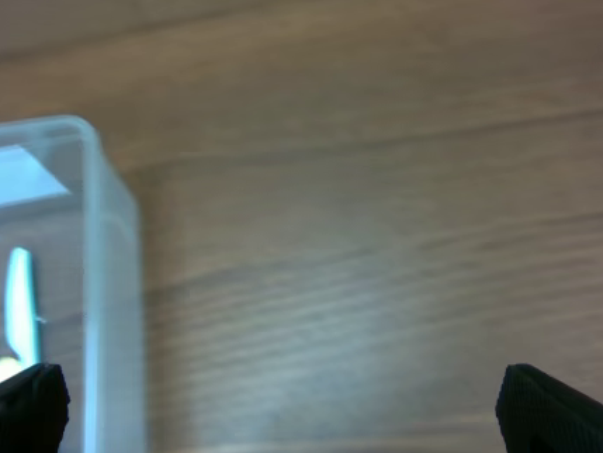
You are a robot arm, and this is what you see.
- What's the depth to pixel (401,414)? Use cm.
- That's 29.2 cm.
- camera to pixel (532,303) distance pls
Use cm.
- The camera is 31.1 cm from pixel (532,303).
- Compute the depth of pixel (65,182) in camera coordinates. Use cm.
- About 33.1 cm from the camera.
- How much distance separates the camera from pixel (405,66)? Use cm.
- 39.2 cm.
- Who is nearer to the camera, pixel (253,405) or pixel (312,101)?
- Pretty sure it's pixel (253,405).
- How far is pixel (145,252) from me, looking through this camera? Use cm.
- Around 34.7 cm.
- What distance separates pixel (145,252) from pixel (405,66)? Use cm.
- Looks like 26.5 cm.
